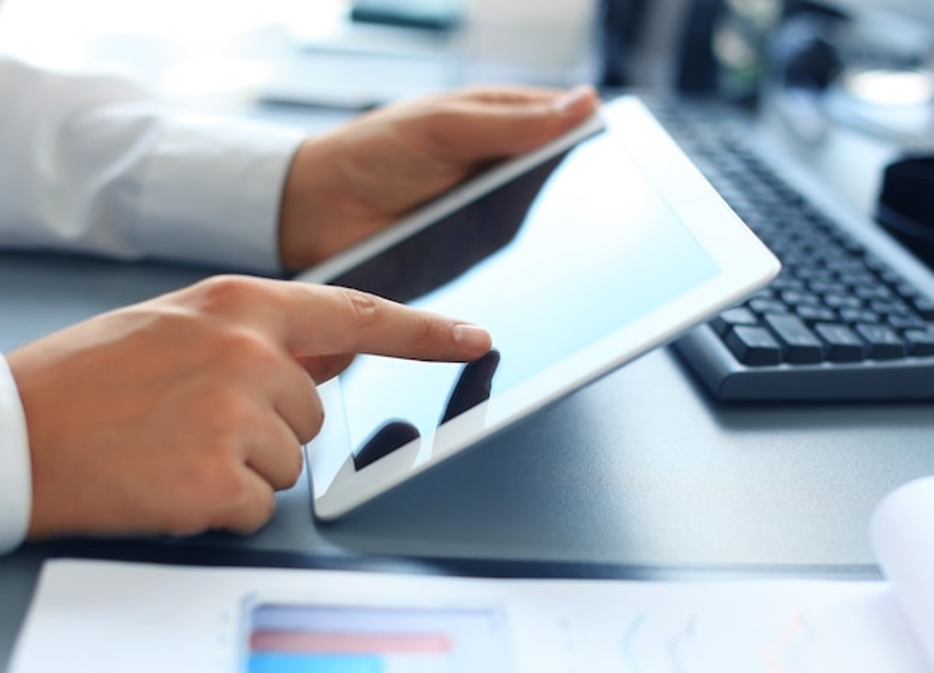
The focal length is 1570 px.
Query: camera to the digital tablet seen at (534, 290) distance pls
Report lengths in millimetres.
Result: 654 millimetres
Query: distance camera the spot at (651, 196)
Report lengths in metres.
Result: 0.670 metres
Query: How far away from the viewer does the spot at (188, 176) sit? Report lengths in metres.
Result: 0.797 metres
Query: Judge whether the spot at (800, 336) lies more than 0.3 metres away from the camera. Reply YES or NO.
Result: YES
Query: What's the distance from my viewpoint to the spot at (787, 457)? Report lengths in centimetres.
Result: 65.1 centimetres
